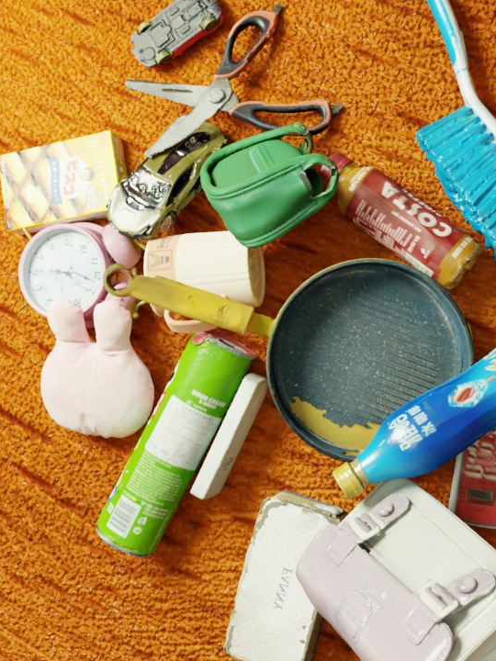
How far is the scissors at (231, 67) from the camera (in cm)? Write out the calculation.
Edges: (128, 88), (279, 5)
True size parallel to the image plane ~ 17.7 cm
Size in pixels = sqrt((279 - 128)**2 + (88 - 5)**2) = 172 px
Focal length ~ 840 px
Depth = focal length * true size / size in pixels = 840 * 17.7 / 172 = 86.4 cm
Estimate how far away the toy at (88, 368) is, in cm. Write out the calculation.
Edges: (109, 295), (109, 437)
True size parallel to the image plane ~ 14.8 cm
Size in pixels = 437 - 295 = 142 px
Depth = focal length * true size / size in pixels = 840 * 14.8 / 142 = 87.5 cm
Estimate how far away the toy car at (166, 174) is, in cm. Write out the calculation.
Edges: (211, 123), (121, 234)
True size parallel to the image plane ~ 14.7 cm
Size in pixels = sqrt((211 - 121)**2 + (234 - 123)**2) = 143 px
Depth = focal length * true size / size in pixels = 840 * 14.7 / 143 = 86.3 cm
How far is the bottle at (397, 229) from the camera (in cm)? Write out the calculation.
Edges: (330, 156), (475, 262)
True size parallel to the image plane ~ 17.7 cm
Size in pixels = sqrt((475 - 330)**2 + (262 - 156)**2) = 180 px
Depth = focal length * true size / size in pixels = 840 * 17.7 / 180 = 82.6 cm
